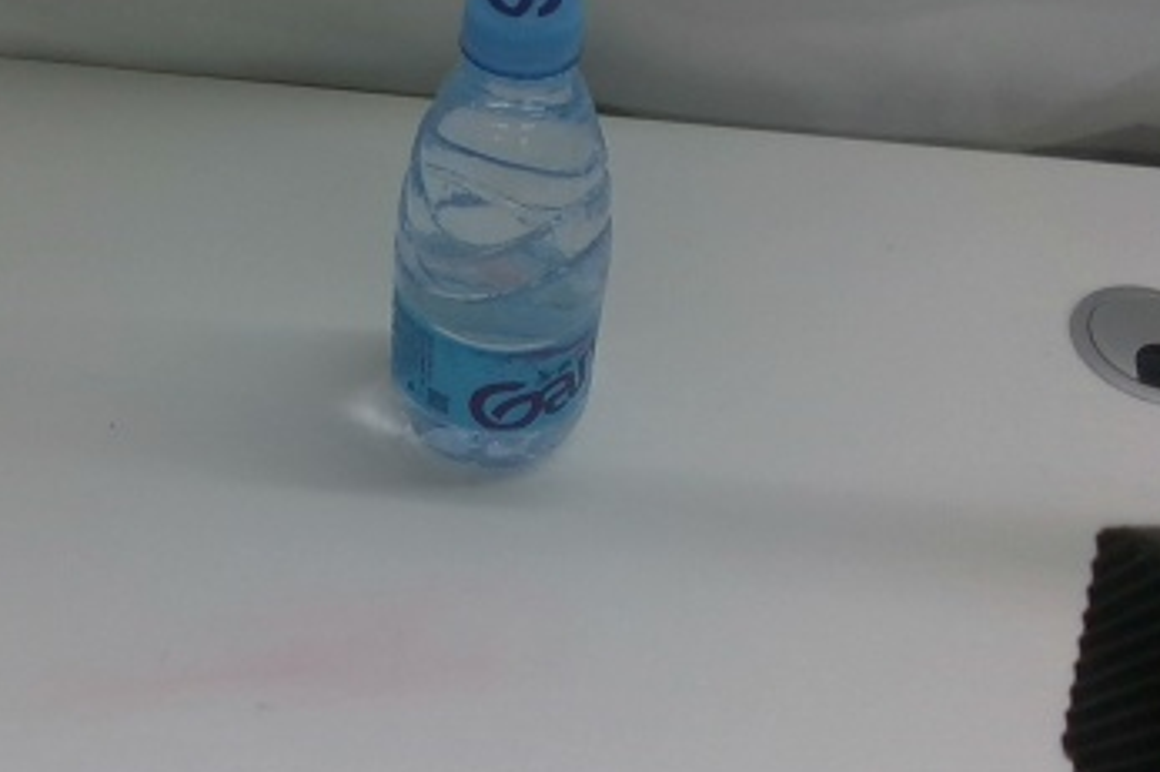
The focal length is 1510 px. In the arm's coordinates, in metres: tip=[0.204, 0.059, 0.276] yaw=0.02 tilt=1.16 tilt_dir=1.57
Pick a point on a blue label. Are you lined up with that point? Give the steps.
Blue label: pixel (503, 392)
Where the gripper would land if lowered straight down: below the image
Gap right in the image ~ 0.035 m
Gap up in the image ~ 0.238 m
Image right, in the arm's axes = (cos(yaw), sin(yaw)) = (cos(0.02), sin(0.02)) = (1.000, 0.020)
Image up, in the arm's axes = (-sin(yaw), cos(yaw)) = (-0.020, 1.000)
Move = gap right * image right + gap up * image up = 0.035 * (1.000, 0.020) + 0.238 * (-0.020, 1.000) = (0.030, 0.239) m
Target = tip + move = (0.204, 0.059) + (0.030, 0.239) = (0.234, 0.298) m
Length of the move = sqrt(0.030**2 + 0.239**2) = 0.241 m
Lined up (within 0.02 m)? 0.241 >= 0.02, so no
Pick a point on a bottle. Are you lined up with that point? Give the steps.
Bottle: pixel (503, 242)
Where the gripper would land if lowered straight down: below the image
Gap right in the image ~ 0.030 m
Gap up in the image ~ 0.247 m
Image right, in the arm's axes = (cos(yaw), sin(yaw)) = (cos(0.02), sin(0.02)) = (1.000, 0.020)
Image up, in the arm's axes = (-sin(yaw), cos(yaw)) = (-0.020, 1.000)
Move = gap right * image right + gap up * image up = 0.030 * (1.000, 0.020) + 0.247 * (-0.020, 1.000) = (0.025, 0.248) m
Target = tip + move = (0.204, 0.059) + (0.025, 0.248) = (0.229, 0.307) m
Length of the move = sqrt(0.025**2 + 0.248**2) = 0.249 m
Lined up (within 0.02 m)? 0.249 >= 0.02, so no
